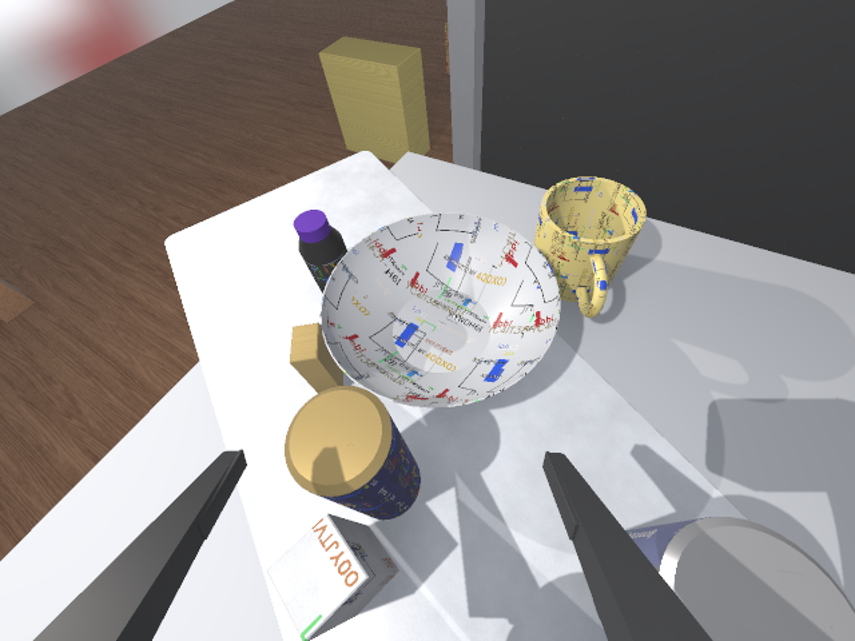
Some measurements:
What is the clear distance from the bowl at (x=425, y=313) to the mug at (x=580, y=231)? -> about 0.012 metres
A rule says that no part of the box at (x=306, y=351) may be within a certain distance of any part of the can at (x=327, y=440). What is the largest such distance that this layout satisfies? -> about 0.062 metres
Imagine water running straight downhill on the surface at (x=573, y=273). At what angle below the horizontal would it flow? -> about 88 degrees
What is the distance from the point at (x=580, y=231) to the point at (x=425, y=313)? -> about 0.187 metres
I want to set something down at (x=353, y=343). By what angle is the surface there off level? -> about 47 degrees
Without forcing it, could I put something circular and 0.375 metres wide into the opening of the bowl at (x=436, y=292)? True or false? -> false
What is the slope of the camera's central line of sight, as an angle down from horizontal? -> about 57 degrees
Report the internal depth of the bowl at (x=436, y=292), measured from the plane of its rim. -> about 0.056 metres
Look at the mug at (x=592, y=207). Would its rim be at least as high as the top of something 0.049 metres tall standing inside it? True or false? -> true
